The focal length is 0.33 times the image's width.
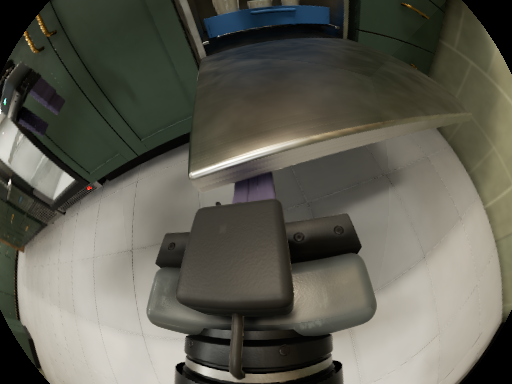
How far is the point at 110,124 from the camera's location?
371 millimetres

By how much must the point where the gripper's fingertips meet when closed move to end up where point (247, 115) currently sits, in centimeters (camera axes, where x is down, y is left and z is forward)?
(-3.7, 0.7, -3.3)

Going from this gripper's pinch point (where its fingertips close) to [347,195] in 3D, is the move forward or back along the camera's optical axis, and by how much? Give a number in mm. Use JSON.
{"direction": "forward", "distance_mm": 285}

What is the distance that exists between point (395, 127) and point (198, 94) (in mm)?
208

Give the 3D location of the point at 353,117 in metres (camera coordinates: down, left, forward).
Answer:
(-0.056, -0.073, 0.104)

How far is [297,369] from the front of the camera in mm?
29

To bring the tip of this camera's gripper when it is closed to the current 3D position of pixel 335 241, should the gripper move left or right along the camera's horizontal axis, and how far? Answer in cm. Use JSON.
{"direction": "right", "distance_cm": 3.2}

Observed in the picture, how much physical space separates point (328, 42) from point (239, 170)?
44.4 cm

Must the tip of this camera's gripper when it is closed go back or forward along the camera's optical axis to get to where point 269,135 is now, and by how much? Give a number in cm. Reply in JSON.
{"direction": "back", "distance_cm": 5.1}

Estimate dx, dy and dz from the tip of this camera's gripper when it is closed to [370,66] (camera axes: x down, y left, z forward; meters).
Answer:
(-0.171, -0.177, 0.012)

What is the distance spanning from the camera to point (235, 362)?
27mm

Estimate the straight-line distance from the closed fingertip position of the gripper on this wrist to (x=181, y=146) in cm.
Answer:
61.0

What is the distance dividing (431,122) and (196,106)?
25.7 cm

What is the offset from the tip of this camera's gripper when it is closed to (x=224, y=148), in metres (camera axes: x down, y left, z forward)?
(-0.005, 0.021, -0.050)

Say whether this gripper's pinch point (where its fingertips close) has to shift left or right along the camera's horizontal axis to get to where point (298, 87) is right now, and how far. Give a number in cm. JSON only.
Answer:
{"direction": "right", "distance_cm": 4.1}

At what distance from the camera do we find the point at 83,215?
0.600m

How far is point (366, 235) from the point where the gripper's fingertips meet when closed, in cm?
39.6

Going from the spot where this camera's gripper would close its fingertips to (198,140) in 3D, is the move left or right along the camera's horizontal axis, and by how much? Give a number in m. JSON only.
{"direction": "left", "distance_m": 0.043}

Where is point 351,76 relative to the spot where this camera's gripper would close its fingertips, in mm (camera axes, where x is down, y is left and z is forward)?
(-114, -113, -10)

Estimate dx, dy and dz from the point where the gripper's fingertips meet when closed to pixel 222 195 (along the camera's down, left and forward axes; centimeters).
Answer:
(3.4, 10.2, 35.0)
